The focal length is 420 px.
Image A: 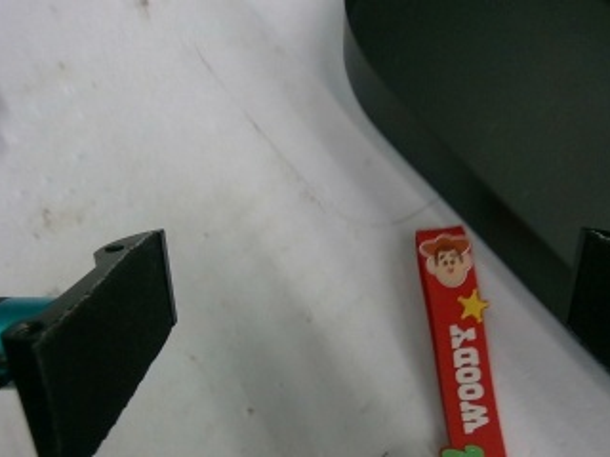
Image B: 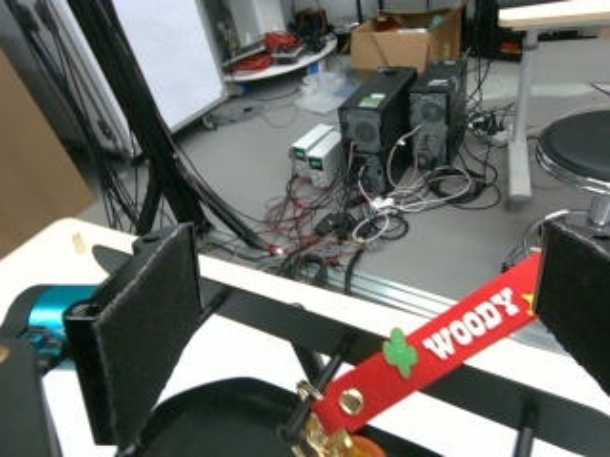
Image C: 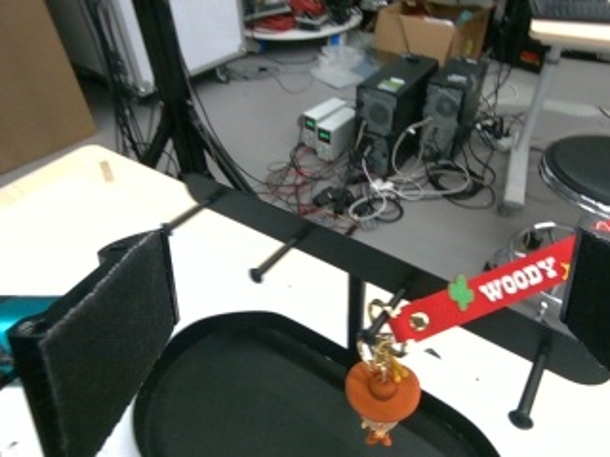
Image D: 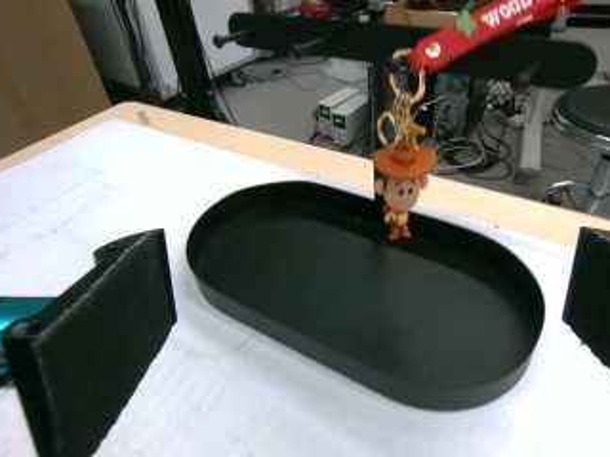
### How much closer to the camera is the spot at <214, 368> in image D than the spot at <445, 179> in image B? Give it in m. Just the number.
1.273

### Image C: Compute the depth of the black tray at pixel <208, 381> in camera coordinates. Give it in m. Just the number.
0.362

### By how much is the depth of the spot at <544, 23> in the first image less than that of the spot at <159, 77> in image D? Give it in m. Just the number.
1.855

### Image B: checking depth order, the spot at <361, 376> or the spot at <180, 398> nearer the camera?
spot at <361, 376>

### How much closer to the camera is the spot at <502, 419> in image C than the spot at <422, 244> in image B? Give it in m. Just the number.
1.018

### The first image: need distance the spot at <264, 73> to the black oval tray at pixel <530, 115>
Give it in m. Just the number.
0.115

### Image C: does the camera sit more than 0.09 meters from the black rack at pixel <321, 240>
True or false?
true

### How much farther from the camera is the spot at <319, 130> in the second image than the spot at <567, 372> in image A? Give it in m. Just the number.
1.639

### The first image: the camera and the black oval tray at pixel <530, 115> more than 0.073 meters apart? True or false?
true

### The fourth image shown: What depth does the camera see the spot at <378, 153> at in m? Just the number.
0.271

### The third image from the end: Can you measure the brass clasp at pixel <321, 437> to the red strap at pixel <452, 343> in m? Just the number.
0.057

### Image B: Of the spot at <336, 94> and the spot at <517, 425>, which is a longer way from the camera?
spot at <336, 94>

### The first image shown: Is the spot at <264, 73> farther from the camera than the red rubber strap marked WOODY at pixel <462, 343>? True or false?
true

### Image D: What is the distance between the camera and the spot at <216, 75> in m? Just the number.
2.320

